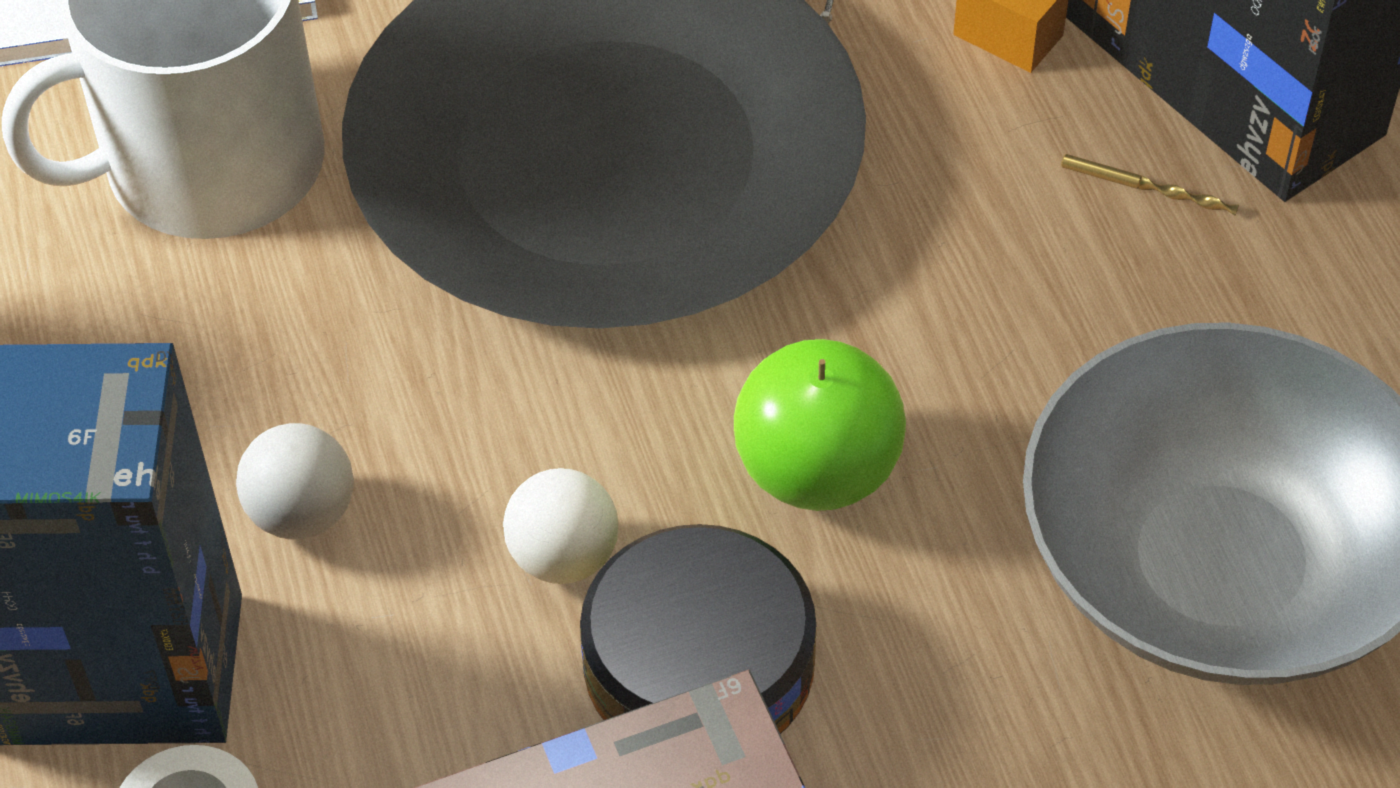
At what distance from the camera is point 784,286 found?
112.3 centimetres

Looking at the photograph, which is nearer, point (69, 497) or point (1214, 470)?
point (69, 497)

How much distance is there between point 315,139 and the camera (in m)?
1.148

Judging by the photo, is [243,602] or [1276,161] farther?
[1276,161]

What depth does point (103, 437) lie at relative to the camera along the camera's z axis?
0.888 m

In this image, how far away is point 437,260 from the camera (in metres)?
1.110

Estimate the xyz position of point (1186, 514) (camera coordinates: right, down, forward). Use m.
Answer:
(0.185, 0.046, 1.050)

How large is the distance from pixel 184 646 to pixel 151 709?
0.154ft

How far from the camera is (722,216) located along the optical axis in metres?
1.140

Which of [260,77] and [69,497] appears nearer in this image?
[69,497]

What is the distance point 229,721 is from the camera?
1.007 m

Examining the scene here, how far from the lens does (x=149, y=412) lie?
2.933 ft

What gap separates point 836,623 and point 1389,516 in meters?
0.210

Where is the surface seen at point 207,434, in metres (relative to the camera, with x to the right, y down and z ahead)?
(-0.193, 0.016, 1.083)

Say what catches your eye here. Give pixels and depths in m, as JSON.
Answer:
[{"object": "plate", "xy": [602, 150], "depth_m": 1.162}, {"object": "mug", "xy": [186, 121], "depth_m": 1.083}]

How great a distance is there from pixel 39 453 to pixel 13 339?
0.239 m

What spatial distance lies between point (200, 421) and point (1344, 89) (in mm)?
474

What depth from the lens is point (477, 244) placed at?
1126 millimetres
